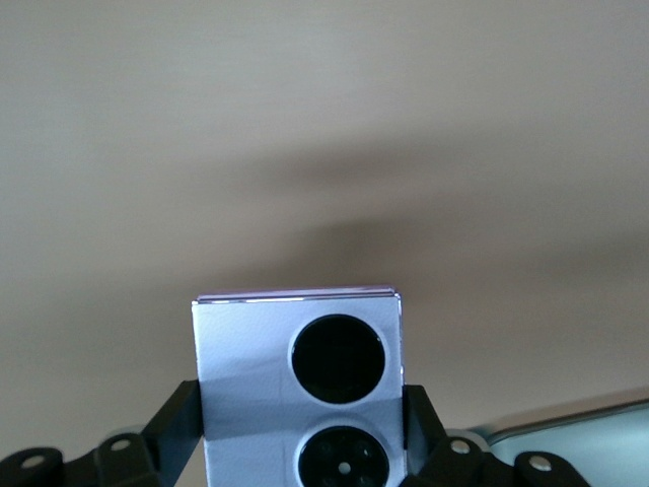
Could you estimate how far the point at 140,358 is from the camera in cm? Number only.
34.9
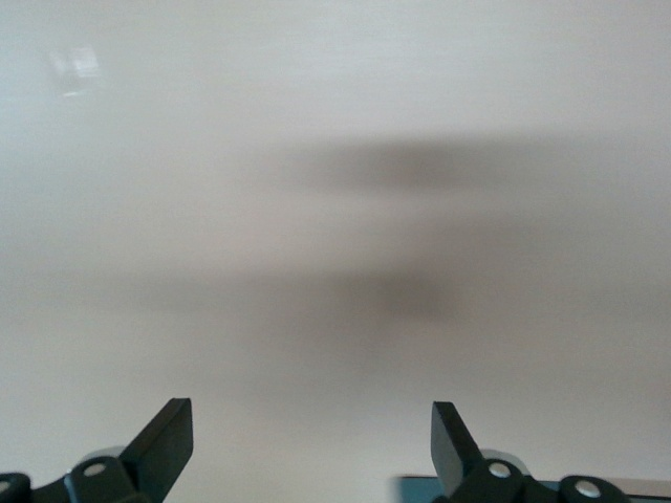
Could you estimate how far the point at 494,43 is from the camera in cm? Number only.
23.5
